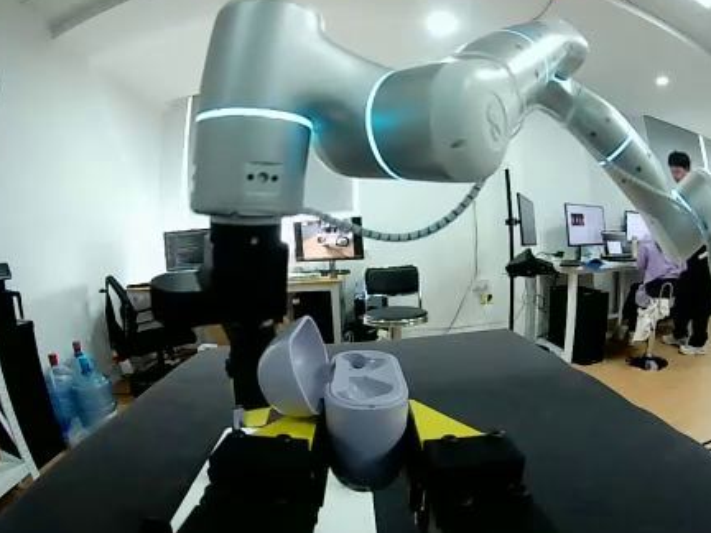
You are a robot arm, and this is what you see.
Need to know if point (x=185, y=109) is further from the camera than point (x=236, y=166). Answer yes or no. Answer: yes
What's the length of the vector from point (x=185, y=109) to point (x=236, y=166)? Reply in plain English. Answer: They're about 3.37 metres apart.
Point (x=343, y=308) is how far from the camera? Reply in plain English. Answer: The depth is 2.34 metres.
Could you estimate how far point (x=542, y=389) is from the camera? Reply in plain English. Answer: Roughly 0.40 metres.
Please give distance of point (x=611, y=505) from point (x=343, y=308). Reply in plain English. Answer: Somewhere around 2.20 metres.
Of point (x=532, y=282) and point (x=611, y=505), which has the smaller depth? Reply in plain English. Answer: Point (x=611, y=505) is closer.
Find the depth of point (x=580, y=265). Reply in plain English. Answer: It's 2.02 metres away.
